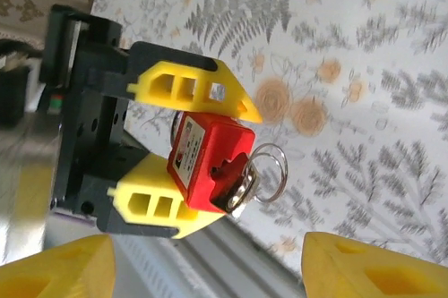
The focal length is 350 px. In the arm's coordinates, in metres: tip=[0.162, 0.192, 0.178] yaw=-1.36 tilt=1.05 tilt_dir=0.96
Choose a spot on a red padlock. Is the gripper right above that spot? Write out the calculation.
Red padlock: pixel (211, 140)
Going straight down, the gripper lands at: (434, 222)
Gap right in the image ≈ -0.028 m
Gap up in the image ≈ 0.037 m
Image right, in the arm's axes = (cos(yaw), sin(yaw)) = (cos(-1.36), sin(-1.36)) = (0.209, -0.978)
Image up, in the arm's axes = (-sin(yaw), cos(yaw)) = (0.978, 0.209)
Move = gap right × image right + gap up × image up = -0.028 × (0.209, -0.978) + 0.037 × (0.978, 0.209) = (0.030, 0.035) m
Target = tip + move = (0.162, 0.192) + (0.030, 0.035) = (0.192, 0.227) m
Distance to move = √(0.030² + 0.035²) = 0.046 m
Lined up (within 0.02 m)? 0.046 ≥ 0.02, so no
